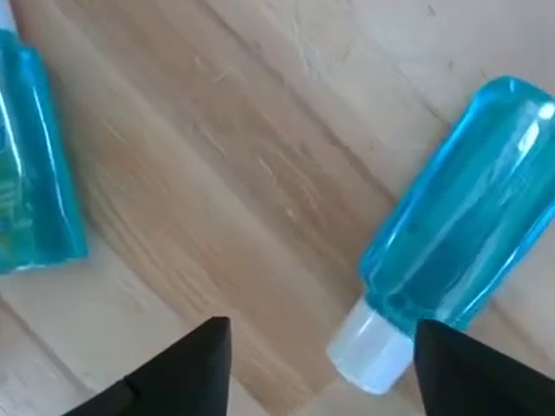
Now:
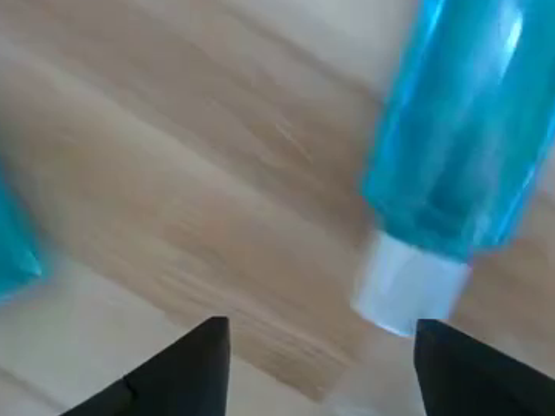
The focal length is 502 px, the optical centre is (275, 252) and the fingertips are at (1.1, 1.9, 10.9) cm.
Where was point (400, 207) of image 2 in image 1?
[381, 284]
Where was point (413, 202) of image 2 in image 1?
[393, 284]
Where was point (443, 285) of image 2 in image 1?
[400, 352]
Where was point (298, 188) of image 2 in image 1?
[306, 242]
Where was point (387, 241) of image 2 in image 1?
[363, 306]
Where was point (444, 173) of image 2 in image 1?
[422, 268]
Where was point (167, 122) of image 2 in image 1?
[216, 161]
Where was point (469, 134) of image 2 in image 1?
[451, 242]
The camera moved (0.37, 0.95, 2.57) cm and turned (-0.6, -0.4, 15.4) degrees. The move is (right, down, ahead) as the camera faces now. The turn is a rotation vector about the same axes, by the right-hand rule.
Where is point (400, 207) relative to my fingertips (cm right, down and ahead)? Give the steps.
Same point in image 1: (381, 284)
Lens distortion: small
Corrected for the turn = (381, 284) rotated by (0.6, 0.4, -15.4) degrees = (389, 249)
Parallax in y = 249 - 207 = 42 px
Pixels from centre = 249 - 252 = -3 px
Depth = (focal length · move down - pixels from centre · move ahead) / parallax = (502 · 0.95 - (-3) · 2.57) / 42 = (476.9 - (-7.71)) / 42 = 484.61 / 42 = 11.5 cm
Right of the camera = (x - centre x) · depth / focal length = (400 - 275) · 11.5 / 502 = 2.9 cm
Down from the camera = (y - centre y) · depth / focal length = (207 - 252) · 11.5 / 502 = -1.0 cm
Offset = (right, down, depth) - fingertips = (2.9, -1.0, 11.5) - (1.1, 1.9, 10.9) = (1.8, -2.9, 0.6) cm
If I closed now, would that point be between the fingertips? no
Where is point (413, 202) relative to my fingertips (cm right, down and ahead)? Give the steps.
Same point in image 1: (393, 284)
Lens distortion: small
Corrected for the turn = (393, 284) rotated by (0.6, 0.4, -15.4) degrees = (400, 246)
Parallax in y = 246 - 202 = 44 px
Pixels from centre = 246 - 252 = -6 px
Depth = (focal length · move down - pixels from centre · move ahead) / parallax = (502 · 0.95 - (-6) · 2.57) / 44 = (476.9 - (-15.42)) / 44 = 492.32 / 44 = 11.2 cm
Right of the camera = (x - centre x) · depth / focal length = (413 - 275) · 11.2 / 502 = 3.1 cm
Down from the camera = (y - centre y) · depth / focal length = (202 - 252) · 11.2 / 502 = -1.1 cm
Offset = (right, down, depth) - fingertips = (3.1, -1.1, 11.2) - (1.1, 1.9, 10.9) = (2.0, -3.0, 0.3) cm
If I closed now, would that point be between the fingertips? no
